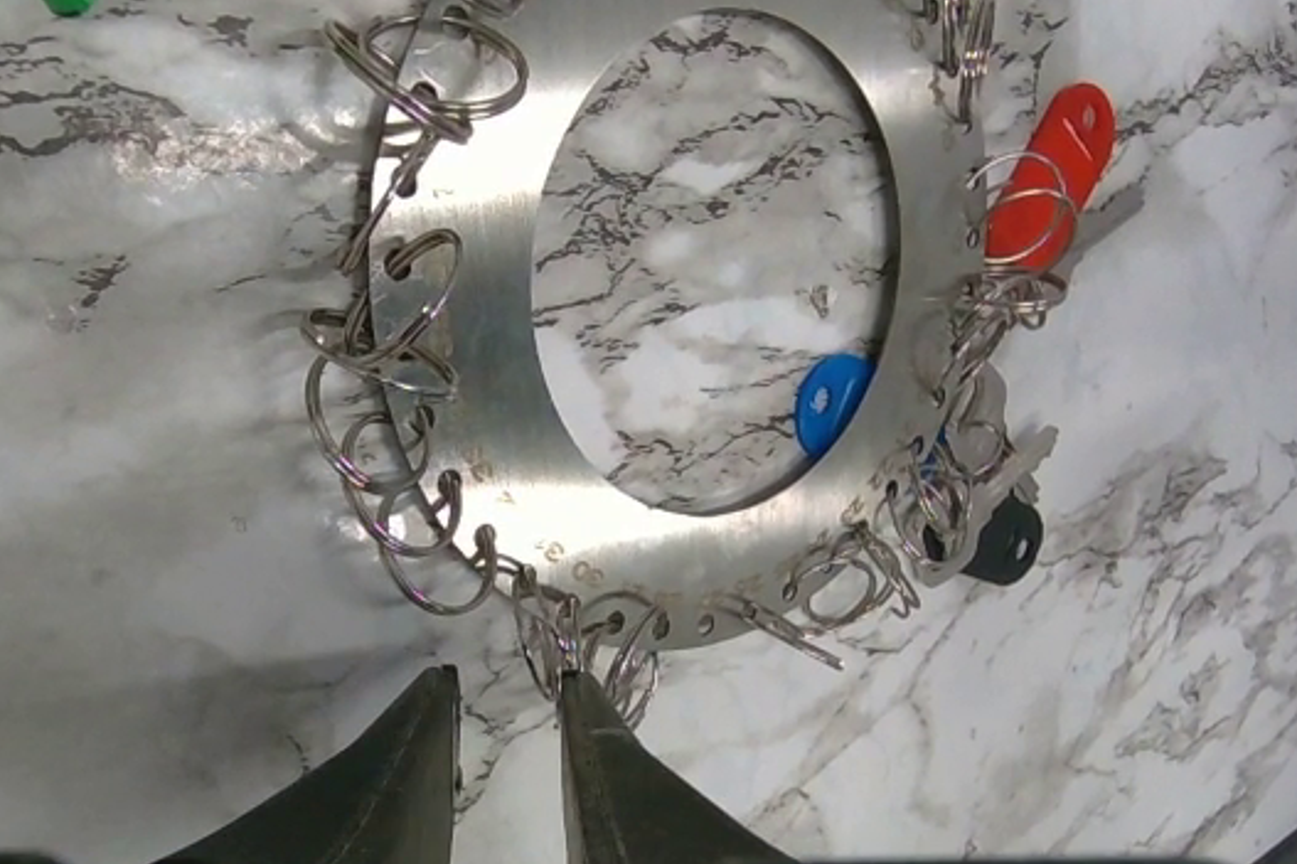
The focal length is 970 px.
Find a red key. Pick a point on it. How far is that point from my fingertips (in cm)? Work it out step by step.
Where the fingertips would meet: pixel (506, 694), depth ≈ 14.9 cm
Red key: pixel (1029, 227), depth ≈ 21.7 cm
Ahead = object depth − fingertip depth = 21.7 − 14.9 = 6.8 cm
Right of the fingertips ≈ 11.6 cm
Down from the fingertips ≈ -9.7 cm
Distance = √(ahead² + right² + down²) = √(6.8² + 11.6² + (-9.7)²) = 16.6 cm
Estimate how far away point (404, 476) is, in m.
0.152
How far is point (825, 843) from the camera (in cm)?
24.5
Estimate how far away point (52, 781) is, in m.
0.135
